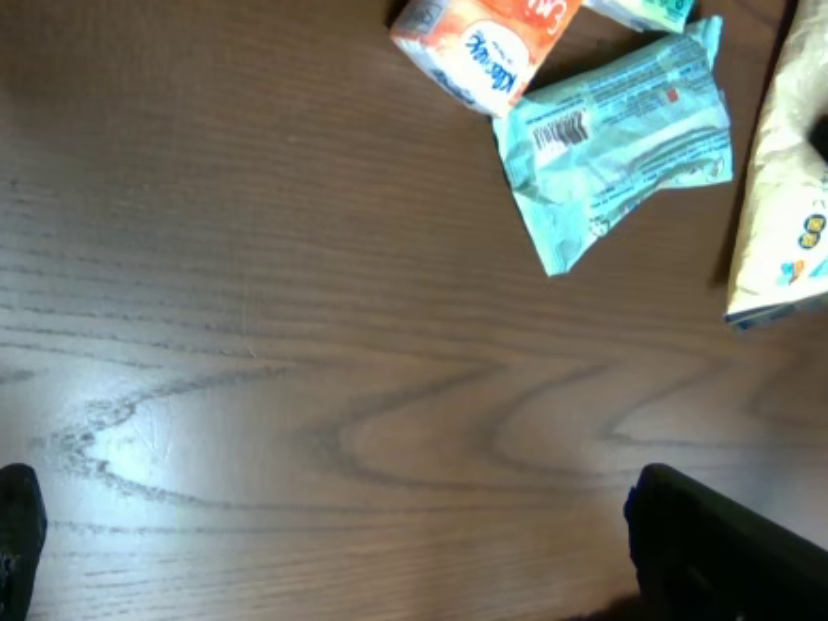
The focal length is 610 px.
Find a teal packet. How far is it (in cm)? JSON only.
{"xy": [612, 138], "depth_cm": 26.0}
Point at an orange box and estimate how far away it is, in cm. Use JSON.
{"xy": [495, 6], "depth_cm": 21.9}
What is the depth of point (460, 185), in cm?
27.5
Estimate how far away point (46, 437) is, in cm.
23.9
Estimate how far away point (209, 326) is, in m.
0.25
